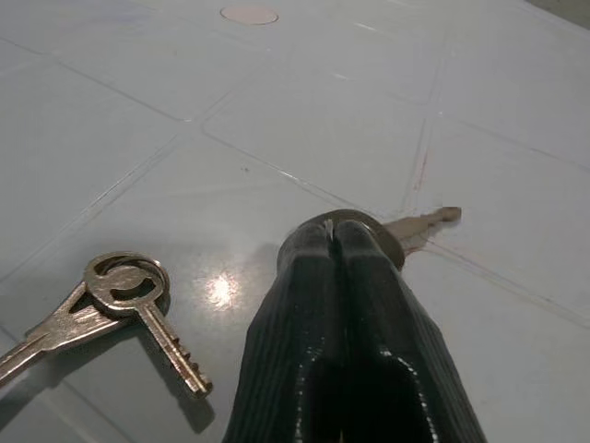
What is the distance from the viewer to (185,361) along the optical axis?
92 mm

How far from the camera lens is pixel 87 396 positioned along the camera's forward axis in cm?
9.1

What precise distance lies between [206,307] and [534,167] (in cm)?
19.0

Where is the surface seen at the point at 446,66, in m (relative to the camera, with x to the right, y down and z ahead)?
(0.119, -0.118, 0.294)

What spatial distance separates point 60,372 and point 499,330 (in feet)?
0.42

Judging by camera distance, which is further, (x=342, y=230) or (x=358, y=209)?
(x=358, y=209)

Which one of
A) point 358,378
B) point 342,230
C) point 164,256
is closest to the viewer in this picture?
point 358,378

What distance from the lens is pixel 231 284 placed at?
120 mm

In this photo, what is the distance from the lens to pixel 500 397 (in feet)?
0.35

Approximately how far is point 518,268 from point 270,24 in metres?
0.26

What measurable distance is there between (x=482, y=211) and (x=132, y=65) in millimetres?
207

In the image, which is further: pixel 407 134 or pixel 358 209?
pixel 407 134

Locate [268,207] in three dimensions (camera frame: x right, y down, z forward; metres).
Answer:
(-0.010, -0.004, 0.150)

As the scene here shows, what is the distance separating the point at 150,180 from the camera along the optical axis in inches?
5.99

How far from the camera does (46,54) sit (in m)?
0.22

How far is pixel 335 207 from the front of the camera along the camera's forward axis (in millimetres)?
153

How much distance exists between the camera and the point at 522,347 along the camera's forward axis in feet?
0.40

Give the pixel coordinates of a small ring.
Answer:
(164, 276)
